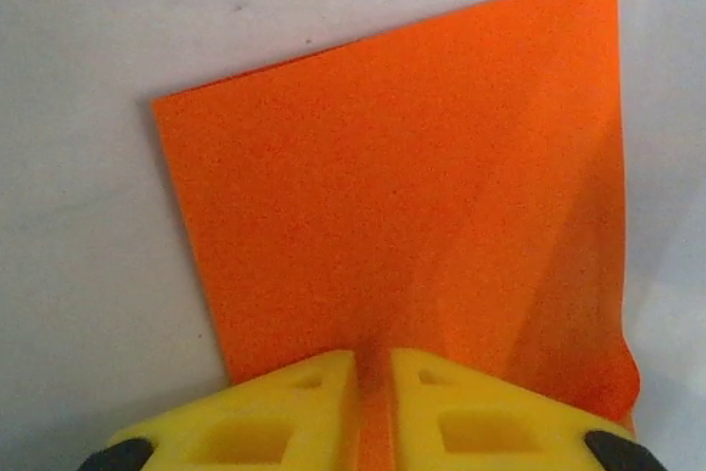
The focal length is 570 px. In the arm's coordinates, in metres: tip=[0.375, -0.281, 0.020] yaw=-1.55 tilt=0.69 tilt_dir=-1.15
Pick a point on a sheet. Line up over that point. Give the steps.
Sheet: pixel (398, 198)
Where the gripper would land: (366, 377)
Offset right in the picture ≈ 0.006 m
Offset up in the picture ≈ 0.030 m
Picture right, in the arm's axes = (cos(yaw), sin(yaw)) = (cos(-1.55), sin(-1.55)) = (0.021, -1.000)
Picture up, in the arm's axes = (-sin(yaw), cos(yaw)) = (1.000, 0.021)
Move = offset right × picture right + offset up × picture up = 0.006 × (0.021, -1.000) + 0.030 × (1.000, 0.021) = (0.030, -0.005) m
Goal = tip + move = (0.375, -0.281) + (0.030, -0.005) = (0.405, -0.286) m
Length of the move = √(0.030² + (-0.005)²) = 0.030 m
Already lined up (within 0.02 m)? 0.030 ≥ 0.02, so no
